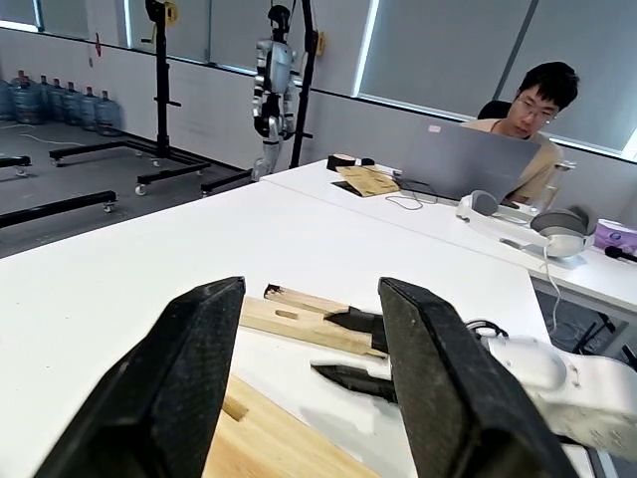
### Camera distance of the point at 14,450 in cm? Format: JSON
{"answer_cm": 21}

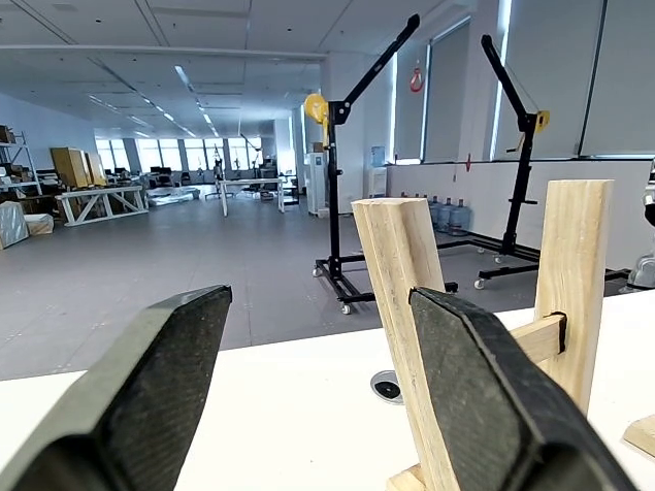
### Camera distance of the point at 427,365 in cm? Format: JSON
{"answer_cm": 8}

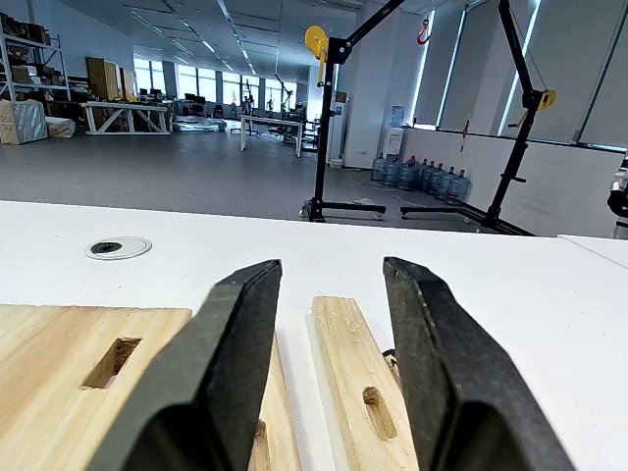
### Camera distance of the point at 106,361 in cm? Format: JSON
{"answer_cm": 16}

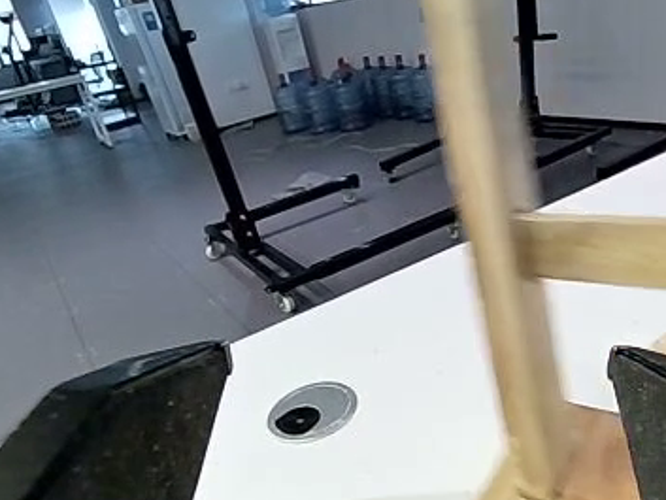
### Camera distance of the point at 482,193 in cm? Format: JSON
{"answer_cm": 20}

